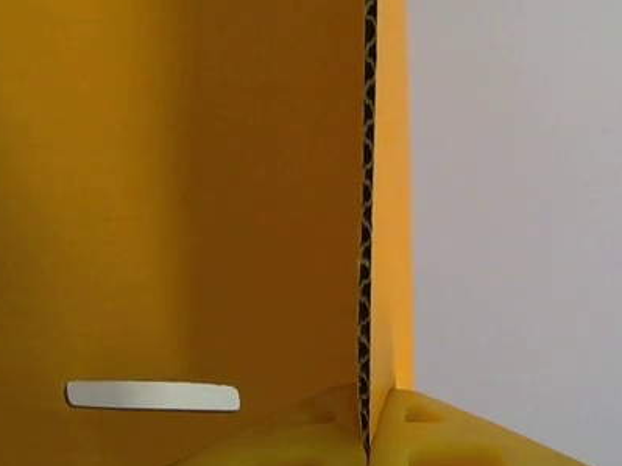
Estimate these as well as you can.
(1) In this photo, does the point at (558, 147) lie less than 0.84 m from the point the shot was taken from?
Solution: yep
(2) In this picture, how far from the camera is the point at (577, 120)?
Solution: around 392 mm
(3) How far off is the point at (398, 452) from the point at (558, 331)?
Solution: around 393 mm
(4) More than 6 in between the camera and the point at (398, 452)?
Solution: nope
